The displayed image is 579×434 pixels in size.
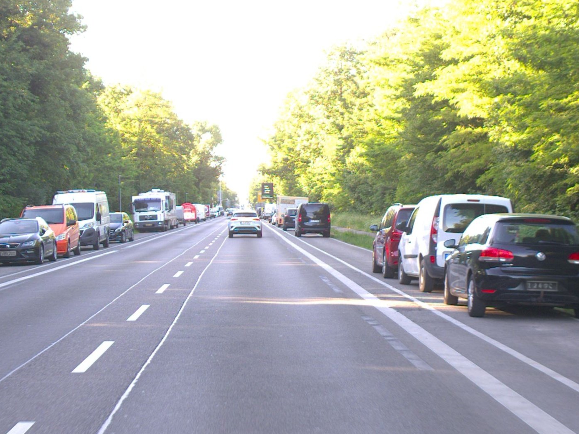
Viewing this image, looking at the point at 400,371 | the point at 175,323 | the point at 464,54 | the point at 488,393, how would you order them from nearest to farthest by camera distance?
the point at 488,393
the point at 400,371
the point at 175,323
the point at 464,54

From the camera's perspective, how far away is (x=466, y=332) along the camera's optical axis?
16994 mm

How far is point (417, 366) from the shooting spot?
524 inches

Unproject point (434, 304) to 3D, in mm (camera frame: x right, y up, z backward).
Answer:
(2239, -1339, -21884)

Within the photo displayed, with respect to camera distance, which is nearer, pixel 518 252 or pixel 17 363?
pixel 17 363

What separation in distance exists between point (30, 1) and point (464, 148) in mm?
28614

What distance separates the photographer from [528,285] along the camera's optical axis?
63.0 feet

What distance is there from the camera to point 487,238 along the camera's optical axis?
20.7 m

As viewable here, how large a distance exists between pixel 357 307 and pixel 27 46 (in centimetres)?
5572

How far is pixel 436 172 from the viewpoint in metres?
69.9

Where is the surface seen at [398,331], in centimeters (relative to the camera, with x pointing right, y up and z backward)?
(130, -136, -1686)

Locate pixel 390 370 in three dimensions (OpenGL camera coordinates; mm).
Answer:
(929, -1410, -13061)

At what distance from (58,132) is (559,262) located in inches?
2459

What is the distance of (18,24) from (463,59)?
26618 mm

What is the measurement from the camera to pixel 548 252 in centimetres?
1938

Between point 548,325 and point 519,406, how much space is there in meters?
7.70

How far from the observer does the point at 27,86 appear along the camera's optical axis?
71977mm

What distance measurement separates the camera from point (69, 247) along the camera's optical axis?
149 feet

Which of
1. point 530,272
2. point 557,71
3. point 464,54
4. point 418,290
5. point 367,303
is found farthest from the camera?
point 464,54

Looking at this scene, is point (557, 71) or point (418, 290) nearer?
point (418, 290)

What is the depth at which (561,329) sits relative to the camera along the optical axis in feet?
58.4

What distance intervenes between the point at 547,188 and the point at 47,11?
3639 cm

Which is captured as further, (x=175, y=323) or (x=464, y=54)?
(x=464, y=54)
